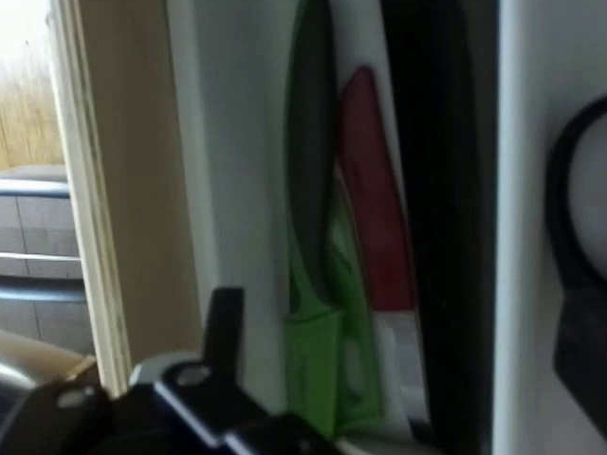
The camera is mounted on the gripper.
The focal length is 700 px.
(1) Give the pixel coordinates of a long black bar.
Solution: (440, 187)
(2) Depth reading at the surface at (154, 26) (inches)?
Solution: 8.0
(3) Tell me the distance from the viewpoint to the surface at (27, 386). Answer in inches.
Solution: 12.1
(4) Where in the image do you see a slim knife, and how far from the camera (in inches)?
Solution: (313, 149), 9.5 inches
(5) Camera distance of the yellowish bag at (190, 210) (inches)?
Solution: Yellowish bag not found.
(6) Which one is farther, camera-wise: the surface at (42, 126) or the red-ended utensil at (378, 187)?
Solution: surface at (42, 126)
